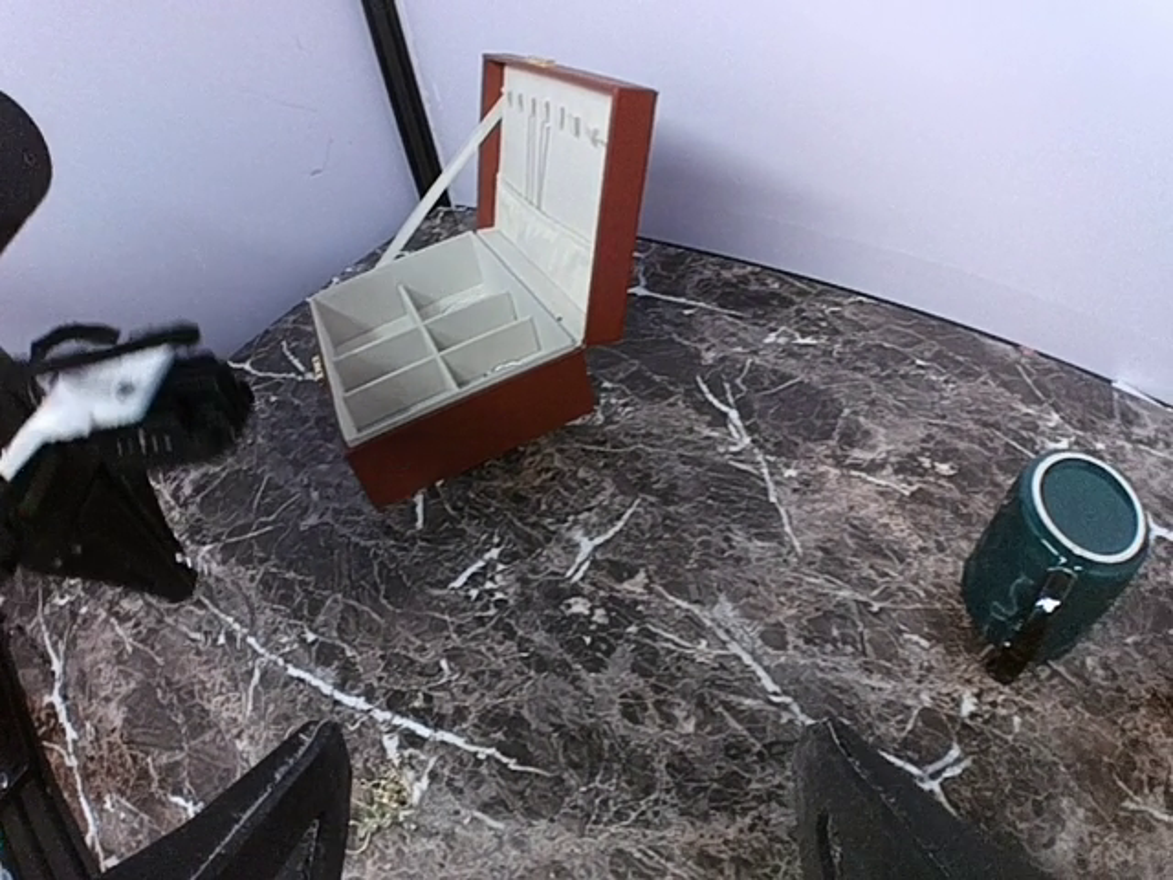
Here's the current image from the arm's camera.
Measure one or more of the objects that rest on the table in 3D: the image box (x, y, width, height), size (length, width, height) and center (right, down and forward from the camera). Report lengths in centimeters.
dark green mug: [962, 451, 187, 233]; [10.7, 7.8, 8.6]; [23.9, 7.0, 26.5] cm

